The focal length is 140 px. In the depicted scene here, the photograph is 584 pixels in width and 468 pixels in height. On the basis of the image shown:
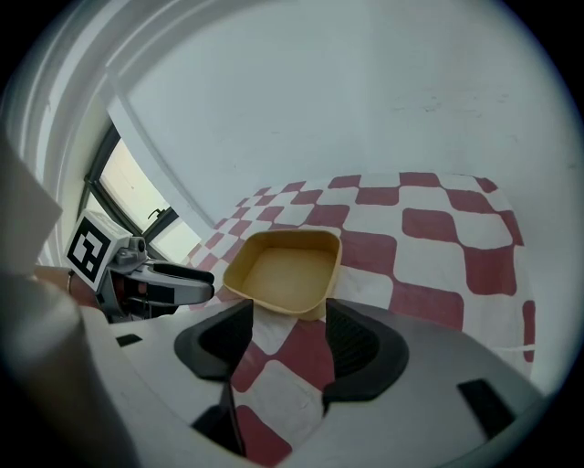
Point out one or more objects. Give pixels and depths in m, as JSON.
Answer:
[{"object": "container", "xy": [284, 271], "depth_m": 0.171}]

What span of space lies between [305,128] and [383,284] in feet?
2.172

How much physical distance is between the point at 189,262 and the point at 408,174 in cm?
68.8

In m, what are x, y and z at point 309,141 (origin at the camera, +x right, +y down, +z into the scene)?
(0.085, -0.420, 0.574)

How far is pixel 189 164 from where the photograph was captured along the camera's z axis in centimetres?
54.0

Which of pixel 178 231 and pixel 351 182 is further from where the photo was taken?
pixel 178 231

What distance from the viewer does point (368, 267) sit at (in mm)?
165

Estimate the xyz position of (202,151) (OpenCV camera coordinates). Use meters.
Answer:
(-0.413, -0.370, 0.520)

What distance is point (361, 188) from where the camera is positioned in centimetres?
28.7

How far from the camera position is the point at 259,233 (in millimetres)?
209

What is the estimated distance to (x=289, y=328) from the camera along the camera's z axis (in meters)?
0.151

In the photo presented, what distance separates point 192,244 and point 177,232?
17.3 cm

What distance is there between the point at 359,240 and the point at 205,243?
0.488 metres

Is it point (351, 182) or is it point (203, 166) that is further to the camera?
point (203, 166)

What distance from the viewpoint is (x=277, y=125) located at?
0.517 m

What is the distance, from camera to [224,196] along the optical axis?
0.666m

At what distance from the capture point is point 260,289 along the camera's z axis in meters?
0.169

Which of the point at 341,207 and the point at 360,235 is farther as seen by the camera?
the point at 341,207
